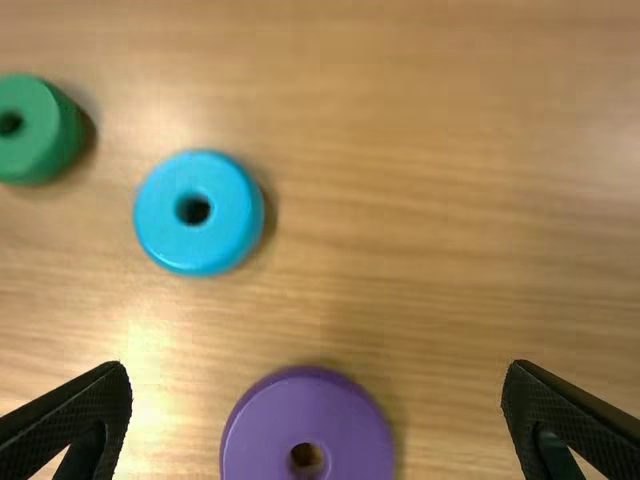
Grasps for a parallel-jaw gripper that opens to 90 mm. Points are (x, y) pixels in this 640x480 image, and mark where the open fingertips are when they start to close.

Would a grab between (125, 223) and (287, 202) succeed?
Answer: Yes

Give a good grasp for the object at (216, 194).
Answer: [[159, 288], [251, 152]]

